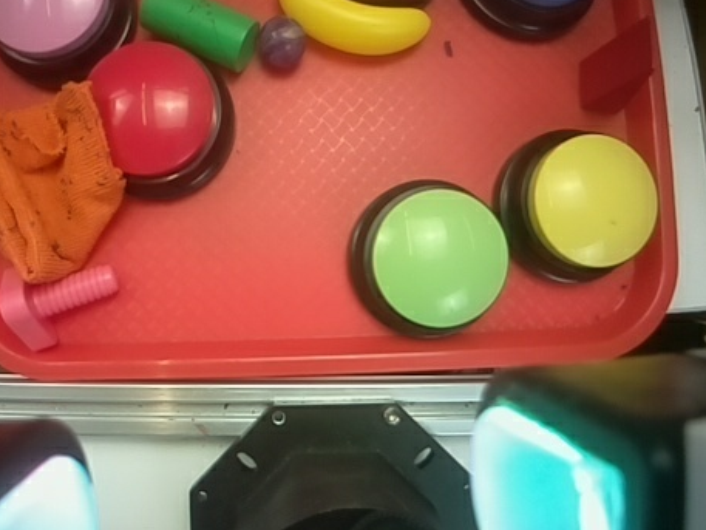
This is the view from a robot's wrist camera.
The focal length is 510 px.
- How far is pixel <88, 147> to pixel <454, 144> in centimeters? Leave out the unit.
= 20.2
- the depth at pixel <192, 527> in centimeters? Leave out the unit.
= 25.2
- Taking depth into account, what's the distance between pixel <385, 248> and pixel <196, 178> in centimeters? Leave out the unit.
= 10.9
